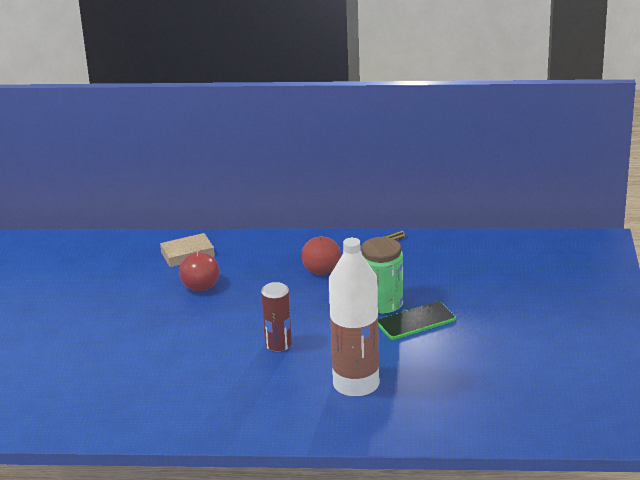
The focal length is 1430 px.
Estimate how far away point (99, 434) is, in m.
2.610
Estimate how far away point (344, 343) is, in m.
2.621
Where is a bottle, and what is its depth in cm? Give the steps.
Pixel: (354, 323)
Edges: (330, 317), (377, 316)
Span in pixels = sqrt((377 - 330)**2 + (317 - 316)**2) = 47 px
True span ~ 8.6 cm
Depth = focal length * true span / span in pixels = 1430 * 8.6 / 47 = 261.7 cm
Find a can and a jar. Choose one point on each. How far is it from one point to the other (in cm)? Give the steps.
Can: pixel (276, 317), depth ~ 276.2 cm
Jar: pixel (386, 271), depth ~ 285.0 cm
Difference in the image plane ~ 23.3 cm
Depth difference = 285.0 - 276.2 = 8.8 cm
Distance = sqrt(difference in the image plane**2 + depth difference**2) = sqrt(23.3**2 + 8.8**2) = 24.9 cm
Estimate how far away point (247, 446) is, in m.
2.564
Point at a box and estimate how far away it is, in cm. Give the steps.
Pixel: (185, 248)
Edges: (163, 255), (211, 244)
Span in pixels = sqrt((211 - 163)**2 + (255 - 244)**2) = 49 px
True span ~ 11.0 cm
Depth = focal length * true span / span in pixels = 1430 * 11.0 / 49 = 321.0 cm
